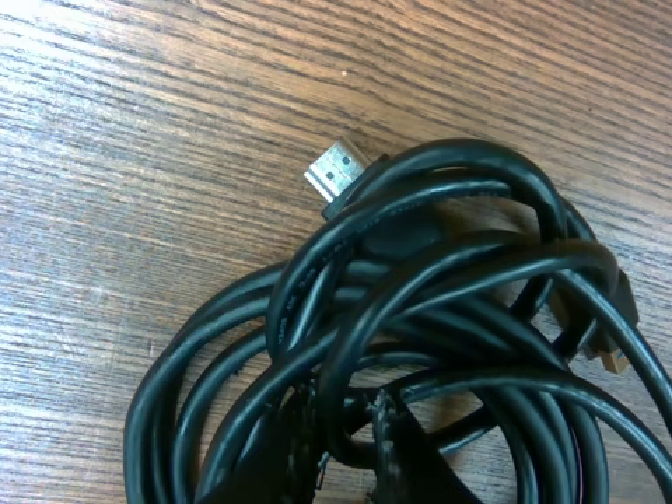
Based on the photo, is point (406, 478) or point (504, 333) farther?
point (504, 333)

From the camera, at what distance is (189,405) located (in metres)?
0.115

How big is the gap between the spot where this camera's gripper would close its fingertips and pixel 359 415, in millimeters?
10

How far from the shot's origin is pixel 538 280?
108mm

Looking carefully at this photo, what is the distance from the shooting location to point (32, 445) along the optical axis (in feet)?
0.387

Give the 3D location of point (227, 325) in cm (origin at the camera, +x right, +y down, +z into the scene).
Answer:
(-2.6, 1.8, 10.9)

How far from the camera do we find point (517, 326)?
104mm

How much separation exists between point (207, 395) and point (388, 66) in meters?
0.092

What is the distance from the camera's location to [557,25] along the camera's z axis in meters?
0.111

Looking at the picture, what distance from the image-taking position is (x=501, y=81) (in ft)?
0.368

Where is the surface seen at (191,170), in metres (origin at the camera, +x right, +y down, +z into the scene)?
(-0.034, -0.019, 0.108)

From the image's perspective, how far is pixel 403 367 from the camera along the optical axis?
121 millimetres

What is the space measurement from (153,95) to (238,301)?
51mm

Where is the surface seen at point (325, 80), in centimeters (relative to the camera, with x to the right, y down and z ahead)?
(-0.2, -4.1, 10.8)

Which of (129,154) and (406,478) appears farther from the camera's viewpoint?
(129,154)

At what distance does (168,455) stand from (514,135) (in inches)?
4.81

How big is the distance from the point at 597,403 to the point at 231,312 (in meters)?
0.087

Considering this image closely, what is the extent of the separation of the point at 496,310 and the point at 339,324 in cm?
3.6

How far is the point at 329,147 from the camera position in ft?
0.363

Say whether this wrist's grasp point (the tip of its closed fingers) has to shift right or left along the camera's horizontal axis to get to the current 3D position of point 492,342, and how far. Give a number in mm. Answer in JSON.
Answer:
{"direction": "right", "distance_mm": 34}

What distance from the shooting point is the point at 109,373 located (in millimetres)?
116

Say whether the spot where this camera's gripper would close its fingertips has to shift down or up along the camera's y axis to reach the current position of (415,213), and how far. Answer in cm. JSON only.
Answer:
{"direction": "up", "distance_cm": 4.3}

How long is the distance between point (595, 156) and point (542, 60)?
0.029 metres

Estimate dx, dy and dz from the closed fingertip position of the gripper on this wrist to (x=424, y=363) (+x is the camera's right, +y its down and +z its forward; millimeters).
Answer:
(20, -6, 17)
